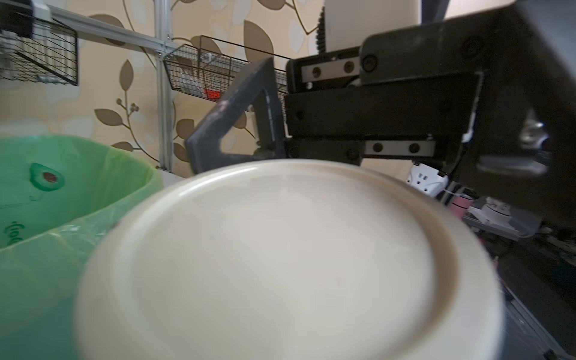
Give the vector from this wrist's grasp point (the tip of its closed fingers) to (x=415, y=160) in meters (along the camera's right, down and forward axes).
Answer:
(0.084, -0.062, 0.037)

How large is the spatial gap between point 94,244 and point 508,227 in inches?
59.31

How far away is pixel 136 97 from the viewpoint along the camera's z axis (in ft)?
2.156

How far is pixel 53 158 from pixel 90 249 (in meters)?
0.229

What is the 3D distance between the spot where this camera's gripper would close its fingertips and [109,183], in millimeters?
341

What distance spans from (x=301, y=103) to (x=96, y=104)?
0.688m

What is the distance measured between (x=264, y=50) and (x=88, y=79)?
1.575 ft

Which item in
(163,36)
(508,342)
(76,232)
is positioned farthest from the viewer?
(163,36)

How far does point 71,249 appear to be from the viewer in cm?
16.7

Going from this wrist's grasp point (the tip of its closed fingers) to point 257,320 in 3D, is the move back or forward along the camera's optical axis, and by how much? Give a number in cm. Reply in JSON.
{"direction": "back", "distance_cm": 4.6}

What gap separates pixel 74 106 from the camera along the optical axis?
1.652 feet

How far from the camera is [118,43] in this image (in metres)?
0.563

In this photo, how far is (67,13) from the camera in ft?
1.421

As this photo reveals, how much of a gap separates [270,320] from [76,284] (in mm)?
221

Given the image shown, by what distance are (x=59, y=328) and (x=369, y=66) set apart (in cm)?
34.6

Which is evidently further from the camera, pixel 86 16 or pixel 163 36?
pixel 163 36

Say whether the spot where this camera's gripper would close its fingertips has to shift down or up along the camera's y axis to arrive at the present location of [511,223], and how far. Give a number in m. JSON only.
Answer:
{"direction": "down", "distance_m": 0.158}

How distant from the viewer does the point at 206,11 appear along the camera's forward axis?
0.635 m

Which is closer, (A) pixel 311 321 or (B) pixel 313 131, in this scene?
(A) pixel 311 321

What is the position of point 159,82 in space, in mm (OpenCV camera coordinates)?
(-457, -325, 716)

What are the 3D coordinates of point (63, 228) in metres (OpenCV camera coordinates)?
(-0.184, 0.038, 0.164)

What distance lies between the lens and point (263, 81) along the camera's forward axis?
4.26 inches

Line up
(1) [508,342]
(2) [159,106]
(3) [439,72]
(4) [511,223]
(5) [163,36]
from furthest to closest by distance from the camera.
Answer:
(4) [511,223]
(2) [159,106]
(5) [163,36]
(1) [508,342]
(3) [439,72]

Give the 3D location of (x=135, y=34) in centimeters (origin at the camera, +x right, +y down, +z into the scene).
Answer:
(-44.2, -39.2, 58.1)

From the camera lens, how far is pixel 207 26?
0.648 m

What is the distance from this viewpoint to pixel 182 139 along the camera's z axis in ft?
2.675

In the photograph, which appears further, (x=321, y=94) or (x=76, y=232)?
(x=76, y=232)
